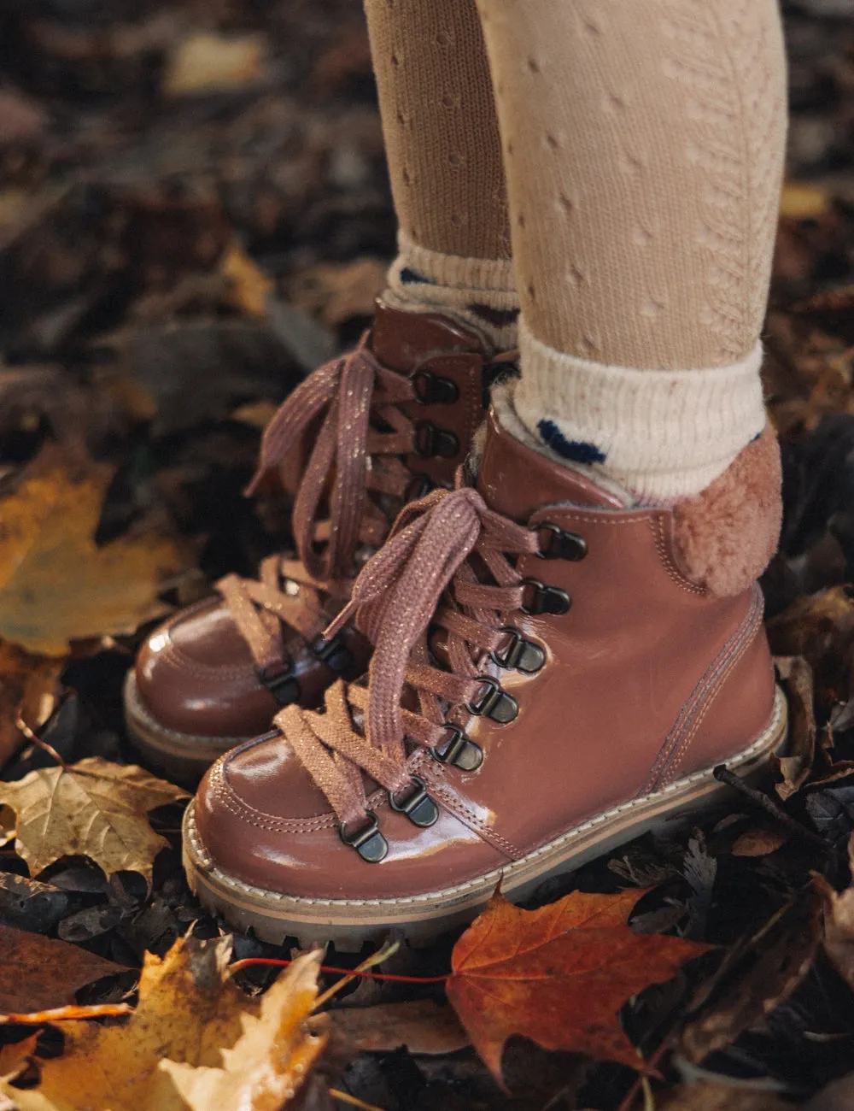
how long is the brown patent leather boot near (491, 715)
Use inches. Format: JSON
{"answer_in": 8.1}
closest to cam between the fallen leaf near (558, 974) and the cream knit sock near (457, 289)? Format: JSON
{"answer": "fallen leaf"}
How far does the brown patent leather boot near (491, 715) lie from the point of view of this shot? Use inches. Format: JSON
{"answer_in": 18.5}
